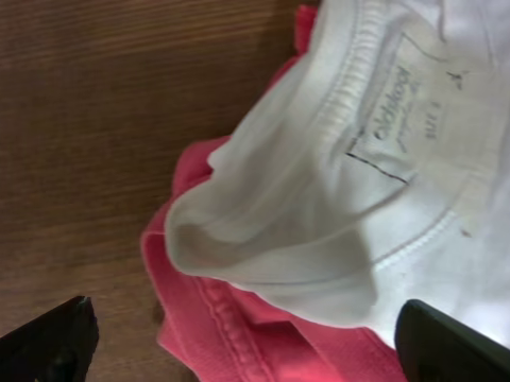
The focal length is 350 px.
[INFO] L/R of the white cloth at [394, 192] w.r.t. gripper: right
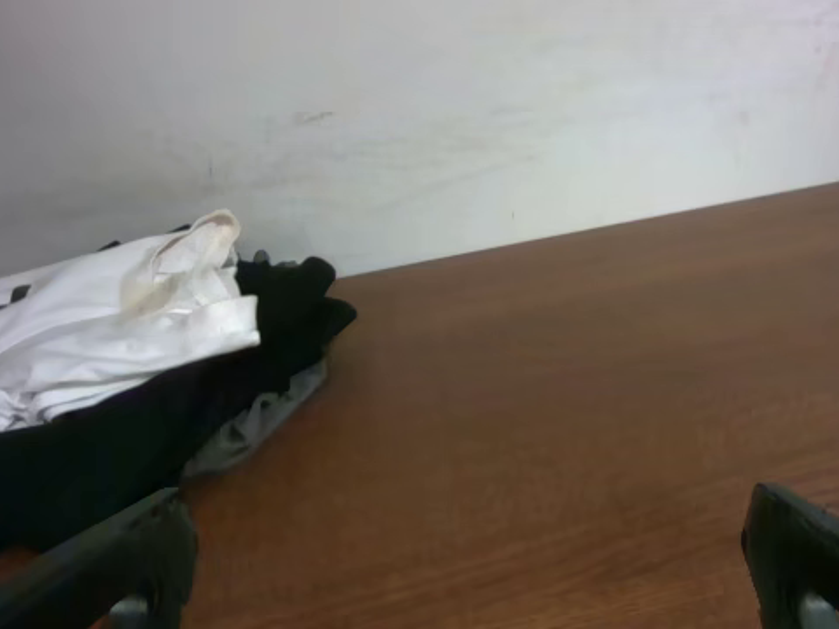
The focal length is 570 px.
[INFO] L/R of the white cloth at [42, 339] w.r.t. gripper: left
